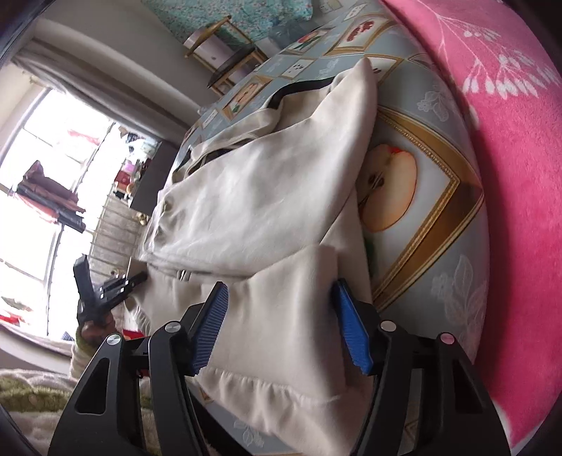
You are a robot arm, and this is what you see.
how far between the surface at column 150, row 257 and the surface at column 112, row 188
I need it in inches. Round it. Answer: 100
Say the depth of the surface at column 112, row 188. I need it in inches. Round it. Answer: 81
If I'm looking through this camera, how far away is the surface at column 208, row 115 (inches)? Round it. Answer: 21
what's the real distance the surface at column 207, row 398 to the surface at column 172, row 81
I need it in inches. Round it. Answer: 75
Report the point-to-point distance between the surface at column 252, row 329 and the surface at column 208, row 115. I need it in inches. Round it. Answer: 23
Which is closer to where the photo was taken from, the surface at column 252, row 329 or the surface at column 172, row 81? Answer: surface at column 252, row 329
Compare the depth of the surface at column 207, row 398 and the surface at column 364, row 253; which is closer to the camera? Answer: surface at column 364, row 253
